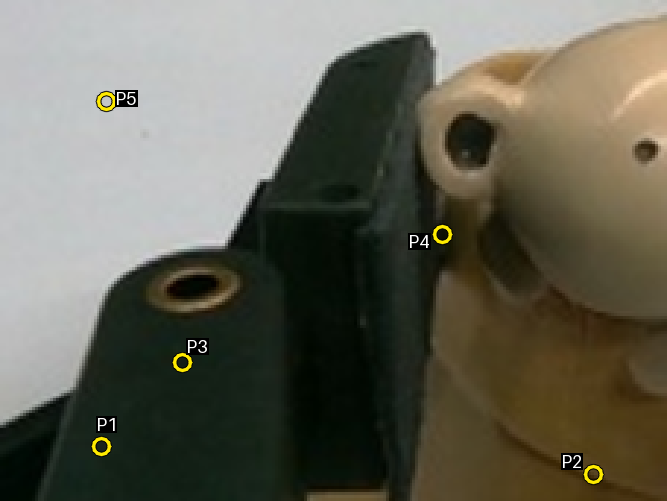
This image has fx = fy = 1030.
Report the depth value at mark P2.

9.2 centimetres.

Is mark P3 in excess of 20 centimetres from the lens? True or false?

False.

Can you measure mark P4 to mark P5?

14.0 centimetres.

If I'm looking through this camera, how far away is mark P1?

6.5 centimetres.

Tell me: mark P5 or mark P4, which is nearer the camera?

Mark P4.

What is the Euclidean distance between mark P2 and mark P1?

4.6 centimetres.

